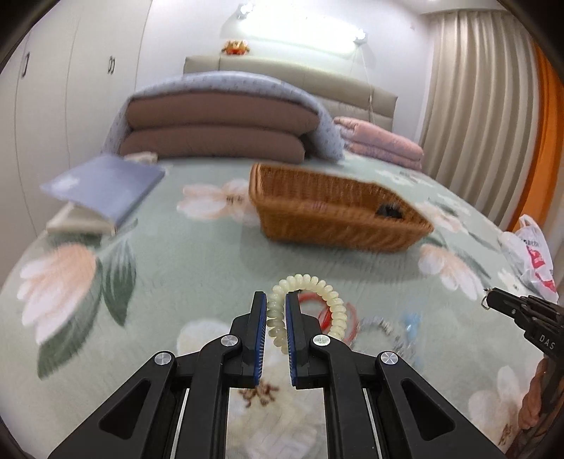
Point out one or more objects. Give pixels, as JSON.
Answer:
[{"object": "cream bead bracelet", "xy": [310, 286]}]

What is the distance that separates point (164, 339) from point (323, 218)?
0.674 ft

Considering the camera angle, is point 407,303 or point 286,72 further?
point 286,72

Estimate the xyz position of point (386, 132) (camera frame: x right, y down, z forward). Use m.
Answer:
(0.738, -0.738, 1.205)

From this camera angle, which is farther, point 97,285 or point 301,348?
point 97,285

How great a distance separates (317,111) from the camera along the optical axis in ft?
2.096

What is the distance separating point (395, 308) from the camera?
0.717ft

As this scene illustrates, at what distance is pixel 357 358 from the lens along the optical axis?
67mm

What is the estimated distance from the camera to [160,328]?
16.0 centimetres

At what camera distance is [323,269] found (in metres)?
0.259

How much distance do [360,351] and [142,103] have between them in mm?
773

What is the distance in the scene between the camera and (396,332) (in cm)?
18.9

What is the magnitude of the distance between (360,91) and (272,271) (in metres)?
1.978

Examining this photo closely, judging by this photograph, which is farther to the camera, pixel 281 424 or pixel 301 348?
pixel 281 424

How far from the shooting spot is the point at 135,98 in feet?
1.487

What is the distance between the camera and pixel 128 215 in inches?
11.71

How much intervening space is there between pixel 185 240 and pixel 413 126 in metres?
2.602

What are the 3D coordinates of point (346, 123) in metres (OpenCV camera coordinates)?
(0.476, -0.816, 1.290)
